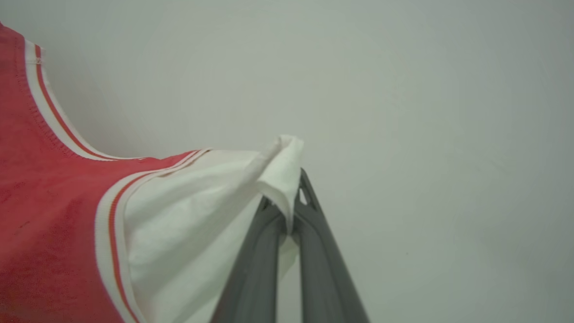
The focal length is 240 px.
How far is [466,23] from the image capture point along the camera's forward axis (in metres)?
0.266

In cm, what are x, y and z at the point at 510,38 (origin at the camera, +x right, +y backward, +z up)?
(26.2, -26.3, 14.4)

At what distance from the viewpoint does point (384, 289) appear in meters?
0.337

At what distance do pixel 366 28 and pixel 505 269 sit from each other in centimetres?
37.5

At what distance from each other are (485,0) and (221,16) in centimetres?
30.8

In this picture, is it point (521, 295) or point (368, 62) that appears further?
point (521, 295)

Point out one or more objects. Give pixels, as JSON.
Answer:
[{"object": "garment", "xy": [35, 221]}]

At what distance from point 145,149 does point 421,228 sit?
0.380 metres

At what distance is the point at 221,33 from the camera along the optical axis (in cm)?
28.4

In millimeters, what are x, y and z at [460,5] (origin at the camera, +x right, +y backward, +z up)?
(200, -263, 180)

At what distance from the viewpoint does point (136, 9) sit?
0.910ft

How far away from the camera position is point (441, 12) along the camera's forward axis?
266 millimetres

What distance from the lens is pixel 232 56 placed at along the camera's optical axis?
0.290m

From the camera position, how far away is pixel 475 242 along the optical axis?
0.313 meters

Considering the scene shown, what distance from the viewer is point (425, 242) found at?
32.0 cm

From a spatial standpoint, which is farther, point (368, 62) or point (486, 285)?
point (486, 285)

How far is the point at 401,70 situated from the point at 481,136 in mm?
131
